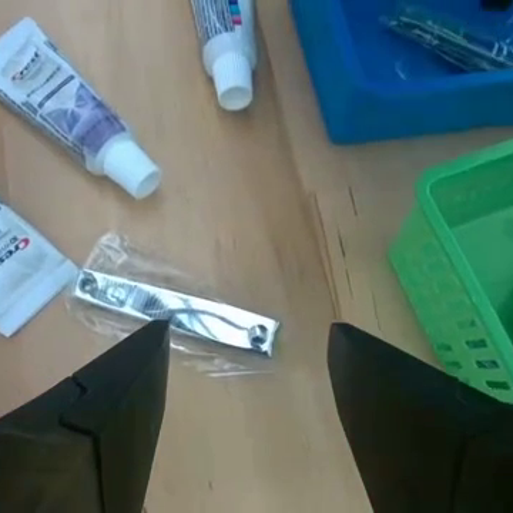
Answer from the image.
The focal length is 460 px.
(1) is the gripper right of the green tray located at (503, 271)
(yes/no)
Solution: no
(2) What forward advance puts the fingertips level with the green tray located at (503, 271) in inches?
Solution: 3.5
